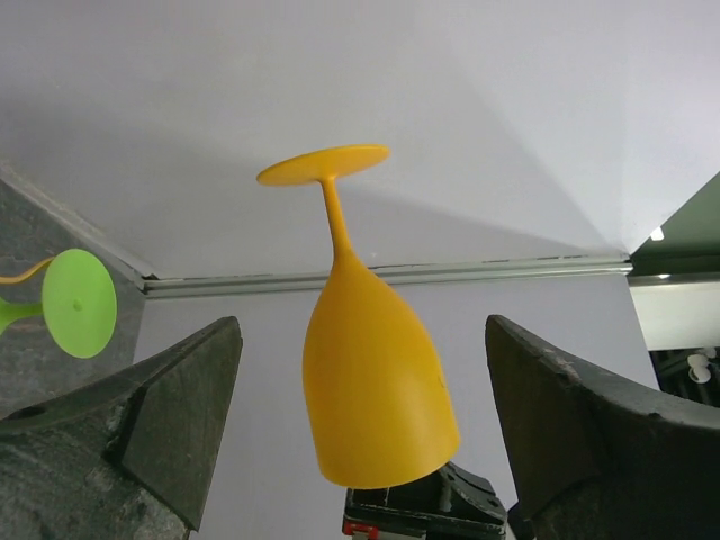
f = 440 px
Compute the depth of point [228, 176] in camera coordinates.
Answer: Its depth is about 56.1 cm.
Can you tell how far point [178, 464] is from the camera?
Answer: Looks like 10.0 cm.
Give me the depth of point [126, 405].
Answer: It's roughly 8.0 cm from the lens.
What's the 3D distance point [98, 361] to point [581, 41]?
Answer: Best guess: 77.4 cm.
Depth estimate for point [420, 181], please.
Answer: Its depth is about 59.2 cm.
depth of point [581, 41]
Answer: Maybe 40.4 cm.
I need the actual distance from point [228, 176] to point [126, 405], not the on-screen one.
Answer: ~52.0 cm
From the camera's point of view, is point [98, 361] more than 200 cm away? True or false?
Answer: False.
